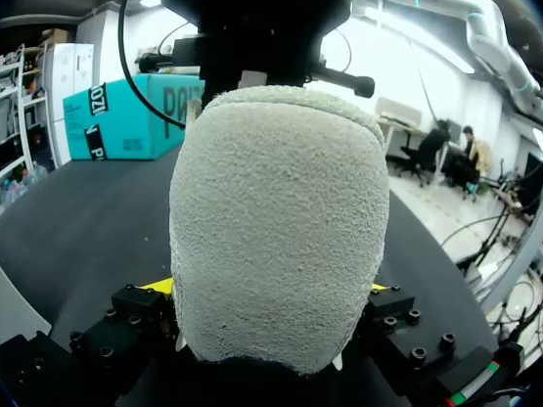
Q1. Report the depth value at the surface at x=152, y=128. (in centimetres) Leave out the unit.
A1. 30.5

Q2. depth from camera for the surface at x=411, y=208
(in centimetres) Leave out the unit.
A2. 193.7

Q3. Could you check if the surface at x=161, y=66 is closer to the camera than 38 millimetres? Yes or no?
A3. No.

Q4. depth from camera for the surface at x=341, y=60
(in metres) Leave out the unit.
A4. 2.410

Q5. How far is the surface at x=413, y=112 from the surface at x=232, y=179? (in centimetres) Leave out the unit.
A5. 410.0

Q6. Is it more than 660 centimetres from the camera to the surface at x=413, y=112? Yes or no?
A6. No.

